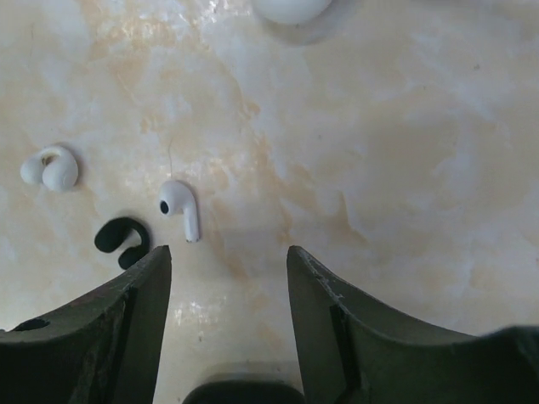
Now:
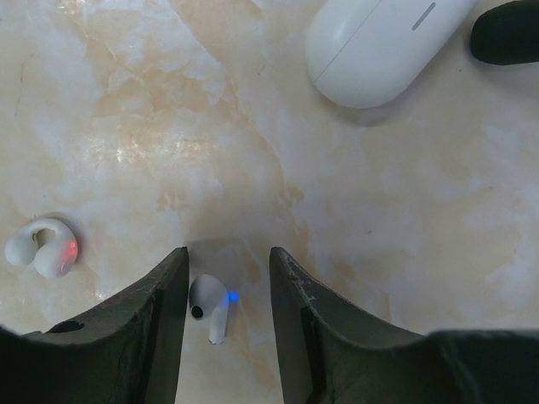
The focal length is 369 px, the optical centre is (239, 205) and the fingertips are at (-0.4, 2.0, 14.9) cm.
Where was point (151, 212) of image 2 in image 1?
[136, 135]
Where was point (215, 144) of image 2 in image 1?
[183, 72]
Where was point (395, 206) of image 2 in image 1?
[340, 111]
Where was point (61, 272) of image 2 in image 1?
[64, 185]
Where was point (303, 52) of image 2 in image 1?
out of view
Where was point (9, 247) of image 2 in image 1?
[23, 168]
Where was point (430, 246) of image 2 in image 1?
[375, 145]
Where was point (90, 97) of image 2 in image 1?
[84, 45]
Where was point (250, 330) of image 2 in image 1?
[223, 233]
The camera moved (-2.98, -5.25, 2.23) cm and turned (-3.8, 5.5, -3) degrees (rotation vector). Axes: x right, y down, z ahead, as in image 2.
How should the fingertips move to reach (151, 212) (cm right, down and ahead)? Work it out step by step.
Same point in image 1: (136, 135)
Lens distortion: small
Corrected for the turn = (136, 135) rotated by (3.8, -5.5, 3) degrees = (99, 100)
Disparity in y = 100 - 212 = -112 px
Pixels from centre = 100 - 205 = -105 px
Depth = (focal length * move down - pixels from centre * move ahead) / disparity = (369 * (-5.25) - (-105) * 2.23) / (-112) = (-1937.25 - (-234.15)) / (-112) = -1703.1 / (-112) = 15.2 cm
Right of the camera = (x - centre x) * depth / focal length = (151 - 239) * 15.2 / 369 = -3.6 cm
Down from the camera = (y - centre y) * depth / focal length = (212 - 205) * 15.2 / 369 = 0.3 cm
Offset = (right, down, depth) - fingertips = (-3.6, 0.3, 15.2) - (-0.4, 2.0, 14.9) = (-3.2, -1.7, 0.3) cm
Between the fingers? no
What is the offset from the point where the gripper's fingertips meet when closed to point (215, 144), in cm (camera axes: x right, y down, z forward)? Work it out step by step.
Same point in image 1: (183, 72)
Lens distortion: small
Corrected for the turn = (183, 72) rotated by (3.8, -5.5, 3) degrees = (152, 37)
Disparity in y = 37 - 144 = -107 px
Pixels from centre = 37 - 205 = -168 px
Depth = (focal length * move down - pixels from centre * move ahead) / disparity = (369 * (-5.25) - (-168) * 2.23) / (-107) = (-1937.25 - (-374.64)) / (-107) = -1562.61 / (-107) = 14.6 cm
Right of the camera = (x - centre x) * depth / focal length = (215 - 239) * 14.6 / 369 = -0.9 cm
Down from the camera = (y - centre y) * depth / focal length = (144 - 205) * 14.6 / 369 = -2.4 cm
Offset = (right, down, depth) - fingertips = (-0.9, -2.4, 14.6) - (-0.4, 2.0, 14.9) = (-0.5, -4.4, -0.3) cm
Between the fingers? no
